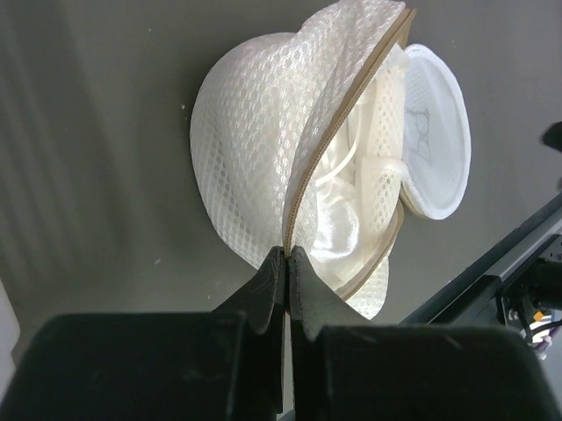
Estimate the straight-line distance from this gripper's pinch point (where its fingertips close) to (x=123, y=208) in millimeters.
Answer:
100

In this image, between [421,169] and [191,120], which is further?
[421,169]

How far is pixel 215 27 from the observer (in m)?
0.214

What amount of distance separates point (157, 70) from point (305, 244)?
5.27 inches

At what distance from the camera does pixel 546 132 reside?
0.679ft

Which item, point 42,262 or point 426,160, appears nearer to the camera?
point 42,262

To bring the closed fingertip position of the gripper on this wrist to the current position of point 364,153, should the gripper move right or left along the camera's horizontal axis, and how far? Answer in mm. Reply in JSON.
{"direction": "right", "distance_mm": 46}

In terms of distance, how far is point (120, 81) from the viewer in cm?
18.5

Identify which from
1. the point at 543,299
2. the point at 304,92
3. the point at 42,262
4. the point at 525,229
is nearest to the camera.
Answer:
the point at 304,92

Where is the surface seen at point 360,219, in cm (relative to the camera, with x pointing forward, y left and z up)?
(19.3, -4.2, -0.5)

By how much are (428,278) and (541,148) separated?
0.310 meters

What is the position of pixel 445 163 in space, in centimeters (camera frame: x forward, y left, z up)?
(35.0, -16.4, 4.9)

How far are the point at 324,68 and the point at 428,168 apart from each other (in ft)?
0.731

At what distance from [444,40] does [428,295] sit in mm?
262

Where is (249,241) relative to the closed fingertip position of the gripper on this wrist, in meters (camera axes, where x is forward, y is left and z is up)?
(0.029, 0.019, 0.003)

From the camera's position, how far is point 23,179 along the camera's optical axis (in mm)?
162

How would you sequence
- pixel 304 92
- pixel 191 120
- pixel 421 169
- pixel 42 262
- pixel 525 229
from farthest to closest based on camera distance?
pixel 525 229, pixel 421 169, pixel 191 120, pixel 42 262, pixel 304 92

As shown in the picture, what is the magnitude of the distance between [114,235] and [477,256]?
382 millimetres

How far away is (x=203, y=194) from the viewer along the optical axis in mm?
199

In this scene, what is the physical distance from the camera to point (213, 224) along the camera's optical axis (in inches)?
8.07

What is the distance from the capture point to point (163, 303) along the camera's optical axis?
200 millimetres

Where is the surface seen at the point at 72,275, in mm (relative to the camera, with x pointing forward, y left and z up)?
(174, 109, -33)

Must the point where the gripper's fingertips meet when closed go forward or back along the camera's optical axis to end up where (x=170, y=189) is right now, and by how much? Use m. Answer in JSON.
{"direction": "forward", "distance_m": 0.052}

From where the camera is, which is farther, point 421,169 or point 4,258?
point 421,169

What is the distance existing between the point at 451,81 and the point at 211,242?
293mm

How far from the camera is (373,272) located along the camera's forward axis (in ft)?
0.604

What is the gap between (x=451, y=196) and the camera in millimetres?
347
